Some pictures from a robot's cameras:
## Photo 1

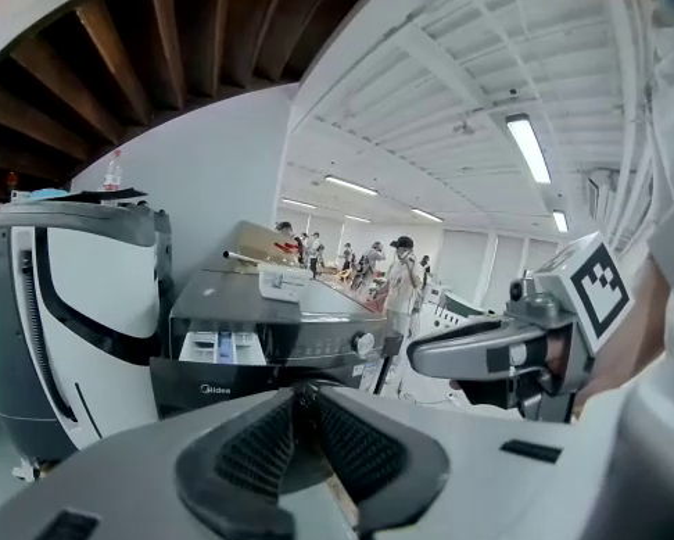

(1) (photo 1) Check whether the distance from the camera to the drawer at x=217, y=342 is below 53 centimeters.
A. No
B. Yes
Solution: B
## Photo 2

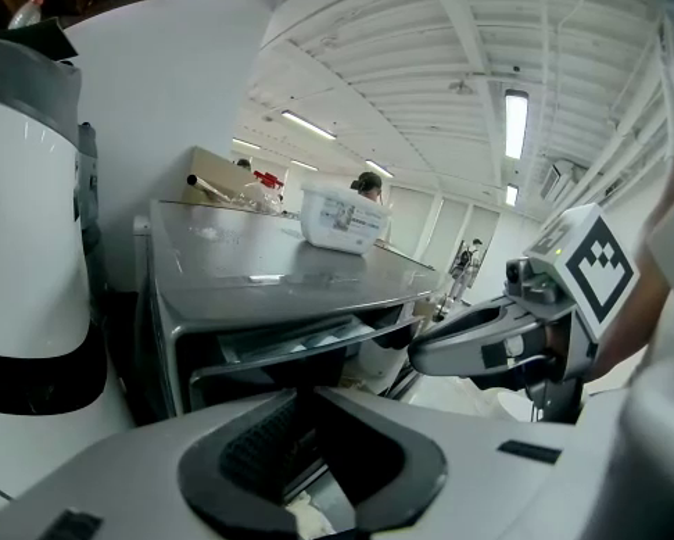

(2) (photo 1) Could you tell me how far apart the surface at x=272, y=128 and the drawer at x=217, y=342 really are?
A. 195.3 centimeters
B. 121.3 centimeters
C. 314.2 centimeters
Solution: A
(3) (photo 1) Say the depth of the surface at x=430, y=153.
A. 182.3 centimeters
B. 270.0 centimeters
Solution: B
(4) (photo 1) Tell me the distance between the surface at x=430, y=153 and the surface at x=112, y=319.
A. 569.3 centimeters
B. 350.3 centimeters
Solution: B
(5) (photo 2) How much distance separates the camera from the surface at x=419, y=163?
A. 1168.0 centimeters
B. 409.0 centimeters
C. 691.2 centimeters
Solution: B
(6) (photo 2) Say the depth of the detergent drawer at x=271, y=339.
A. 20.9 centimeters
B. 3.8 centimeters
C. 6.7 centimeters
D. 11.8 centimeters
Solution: D
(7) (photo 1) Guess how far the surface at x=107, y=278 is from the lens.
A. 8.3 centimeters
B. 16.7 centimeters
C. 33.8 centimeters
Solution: C
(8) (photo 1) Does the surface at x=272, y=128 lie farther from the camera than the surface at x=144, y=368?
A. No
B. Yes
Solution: B
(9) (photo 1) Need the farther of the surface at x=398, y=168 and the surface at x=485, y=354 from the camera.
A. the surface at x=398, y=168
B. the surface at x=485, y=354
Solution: A
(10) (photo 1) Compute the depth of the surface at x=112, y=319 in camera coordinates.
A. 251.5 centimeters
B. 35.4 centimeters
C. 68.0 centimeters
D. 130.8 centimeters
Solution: B
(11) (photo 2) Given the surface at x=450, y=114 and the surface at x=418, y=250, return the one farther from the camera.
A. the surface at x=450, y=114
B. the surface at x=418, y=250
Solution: B
